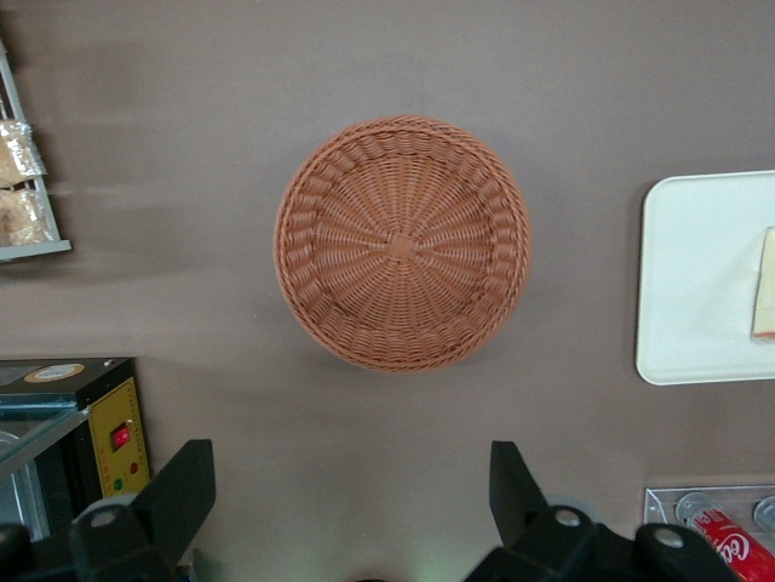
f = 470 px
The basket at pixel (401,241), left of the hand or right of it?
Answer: It's right for the basket at pixel (401,241).
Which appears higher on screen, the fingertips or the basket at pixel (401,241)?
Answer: In the photo, the basket at pixel (401,241) appears higher than the fingertips.
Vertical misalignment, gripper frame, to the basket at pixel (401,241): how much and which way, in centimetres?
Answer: Move 5.0 cm up.
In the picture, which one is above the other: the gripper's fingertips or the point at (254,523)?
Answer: In the picture, the gripper's fingertips are above the point at (254,523).
